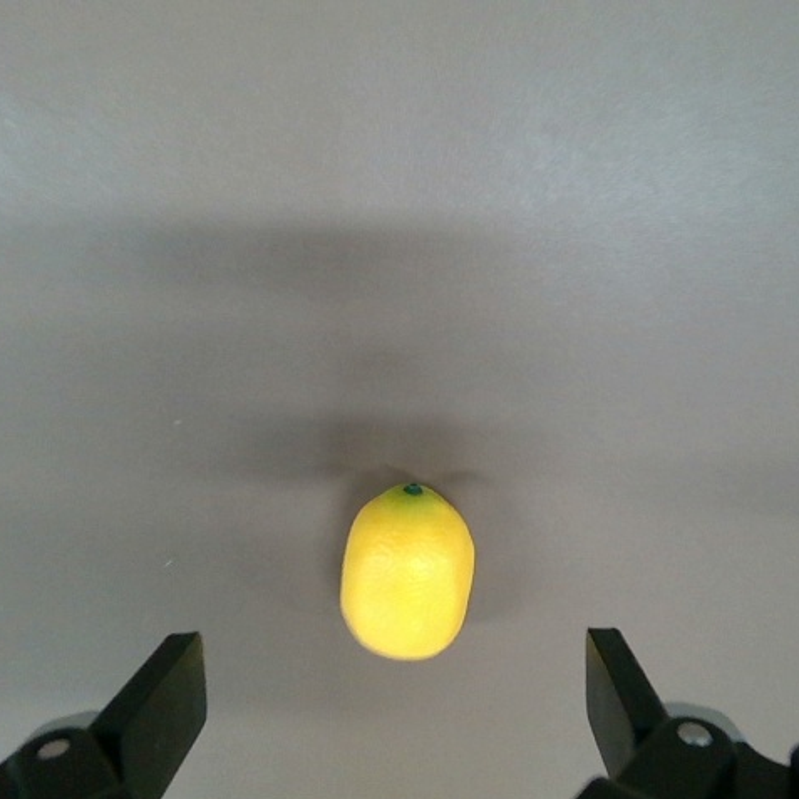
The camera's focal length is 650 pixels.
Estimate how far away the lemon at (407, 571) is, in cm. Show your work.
Real size: about 7.8 cm
Opposite edges: (390, 658), (424, 487)
Size in the image = sqrt((424 - 390)^2 + (658 - 487)^2) = 174 px
Depth = focal length * real size / size in the image = 650 * 7.8 / 174 = 29.1 cm
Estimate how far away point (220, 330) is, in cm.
31.0
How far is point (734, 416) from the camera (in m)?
0.306
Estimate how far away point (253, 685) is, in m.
0.365
